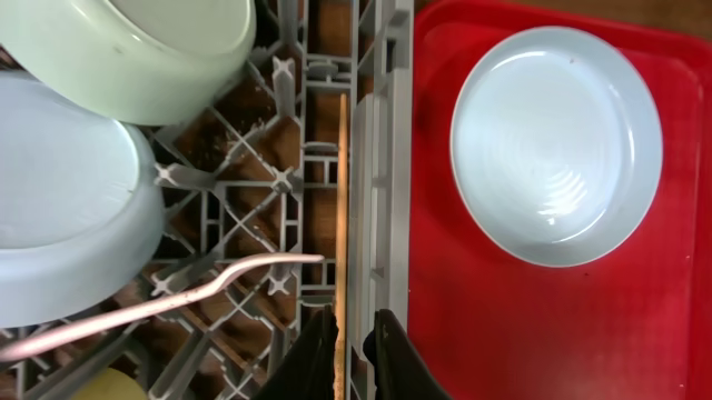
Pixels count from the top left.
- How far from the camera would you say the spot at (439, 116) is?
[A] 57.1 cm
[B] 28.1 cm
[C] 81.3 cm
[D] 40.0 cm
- [B]
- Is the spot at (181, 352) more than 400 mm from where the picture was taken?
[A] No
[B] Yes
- [A]
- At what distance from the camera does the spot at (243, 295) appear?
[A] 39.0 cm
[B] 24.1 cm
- [B]
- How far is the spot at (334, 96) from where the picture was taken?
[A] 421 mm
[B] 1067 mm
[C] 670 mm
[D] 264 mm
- [D]
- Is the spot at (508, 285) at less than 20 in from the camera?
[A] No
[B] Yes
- [B]
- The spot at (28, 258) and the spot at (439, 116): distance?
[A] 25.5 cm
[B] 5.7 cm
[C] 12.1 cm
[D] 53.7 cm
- [A]
